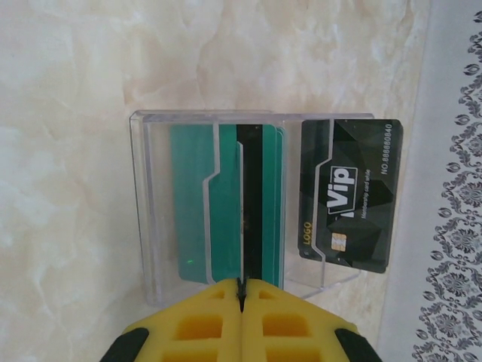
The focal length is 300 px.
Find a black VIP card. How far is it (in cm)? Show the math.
Position in the image: (354, 196)
Endpoints: (346, 265), (352, 119)
Span in the image = sqrt((352 - 346)**2 + (265 - 119)**2) = 146 px
Real span ~ 8.9 cm
Depth = focal length * real span / span in the image = 300 * 8.9 / 146 = 18.3 cm
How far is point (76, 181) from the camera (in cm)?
13.1
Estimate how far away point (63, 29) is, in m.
0.118
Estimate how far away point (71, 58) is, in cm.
12.1
